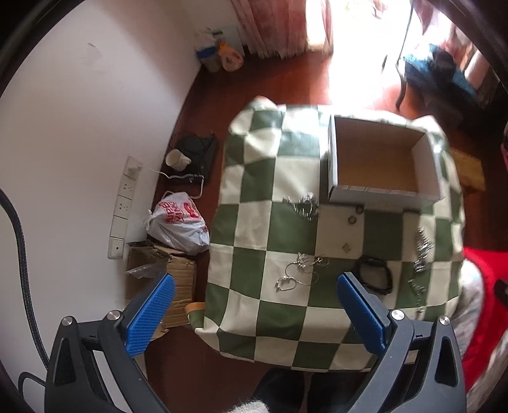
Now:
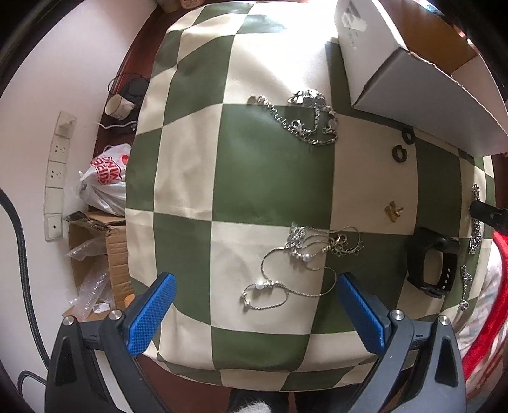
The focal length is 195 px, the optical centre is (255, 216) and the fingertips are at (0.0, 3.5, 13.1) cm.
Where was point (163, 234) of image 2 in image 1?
[239, 257]
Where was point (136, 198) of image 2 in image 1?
[221, 238]
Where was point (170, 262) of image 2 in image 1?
[242, 270]
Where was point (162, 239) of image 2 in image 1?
[238, 260]
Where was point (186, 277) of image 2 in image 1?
[250, 276]
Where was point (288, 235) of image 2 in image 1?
[297, 257]
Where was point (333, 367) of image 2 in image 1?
[324, 339]
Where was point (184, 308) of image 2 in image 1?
[246, 291]
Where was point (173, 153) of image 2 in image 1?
[248, 219]
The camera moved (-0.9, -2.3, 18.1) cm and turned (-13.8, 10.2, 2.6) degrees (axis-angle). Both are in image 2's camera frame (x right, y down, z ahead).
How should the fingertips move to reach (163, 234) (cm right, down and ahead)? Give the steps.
In image 1: (239, 257)
Lens distortion: too large to triangulate
Depth by eye: about 15.2 cm
Right of the camera: about -7.8 cm
Down from the camera: about 1.5 cm
From the fingertips = (right, down, depth) - fingertips = (-7.8, 1.5, 15.2) - (0.0, 3.5, 13.1) = (-7.8, -2.0, 2.1) cm
If I closed now, would that point be between the fingertips? no
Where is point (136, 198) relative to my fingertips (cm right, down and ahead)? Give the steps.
In image 1: (221, 238)
Lens distortion: too large to triangulate
Depth by eye: about 17.0 cm
Right of the camera: about -12.0 cm
Down from the camera: about -1.8 cm
From the fingertips = (right, down, depth) - fingertips = (-12.0, -1.8, 17.0) - (0.0, 3.5, 13.1) = (-12.0, -5.3, 3.9) cm
If I closed now, would that point be between the fingertips? no
